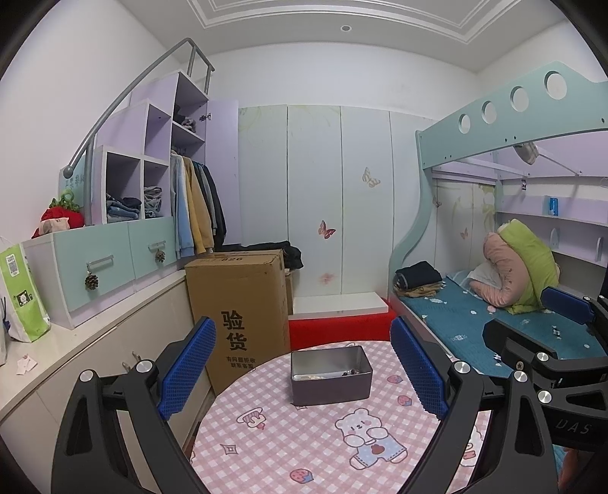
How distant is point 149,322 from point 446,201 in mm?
2136

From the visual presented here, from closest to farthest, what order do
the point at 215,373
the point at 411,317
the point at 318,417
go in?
the point at 318,417 < the point at 215,373 < the point at 411,317

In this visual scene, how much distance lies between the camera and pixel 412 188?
1.677 m

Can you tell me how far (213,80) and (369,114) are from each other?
1346 mm

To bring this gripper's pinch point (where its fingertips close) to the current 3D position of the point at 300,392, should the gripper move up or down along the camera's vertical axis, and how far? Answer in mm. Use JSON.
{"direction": "down", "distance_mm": 206}

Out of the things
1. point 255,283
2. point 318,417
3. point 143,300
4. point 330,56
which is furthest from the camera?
point 330,56

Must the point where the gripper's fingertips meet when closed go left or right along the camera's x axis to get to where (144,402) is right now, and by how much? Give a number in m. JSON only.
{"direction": "left", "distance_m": 0.053}

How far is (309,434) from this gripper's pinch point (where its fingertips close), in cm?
30.8

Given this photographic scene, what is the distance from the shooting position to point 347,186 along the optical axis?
167.8 cm

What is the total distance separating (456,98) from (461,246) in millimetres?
1448

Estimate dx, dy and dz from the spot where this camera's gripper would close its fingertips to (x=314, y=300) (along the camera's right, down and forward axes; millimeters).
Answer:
(66, 306, 1611)

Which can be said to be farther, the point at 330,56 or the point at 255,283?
the point at 330,56

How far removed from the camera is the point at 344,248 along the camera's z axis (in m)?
1.765

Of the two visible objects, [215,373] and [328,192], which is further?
[328,192]

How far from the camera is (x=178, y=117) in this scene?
1157 millimetres

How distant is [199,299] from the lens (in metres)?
1.044

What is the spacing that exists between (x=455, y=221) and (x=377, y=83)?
1355mm

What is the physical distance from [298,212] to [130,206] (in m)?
1.166

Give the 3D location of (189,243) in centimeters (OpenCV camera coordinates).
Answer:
(-61.1, -6.1, 113.0)

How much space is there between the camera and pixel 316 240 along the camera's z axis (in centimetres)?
175.1

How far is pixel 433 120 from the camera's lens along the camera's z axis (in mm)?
1566

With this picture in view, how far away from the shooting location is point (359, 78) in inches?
59.70

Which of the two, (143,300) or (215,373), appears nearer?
(143,300)

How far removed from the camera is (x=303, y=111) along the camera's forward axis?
156.7cm

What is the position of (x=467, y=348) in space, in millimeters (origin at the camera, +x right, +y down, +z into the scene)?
(765, 441, 853)

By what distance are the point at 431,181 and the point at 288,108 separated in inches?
50.21

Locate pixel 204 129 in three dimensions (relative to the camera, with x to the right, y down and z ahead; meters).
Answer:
(-0.759, -0.946, 1.473)
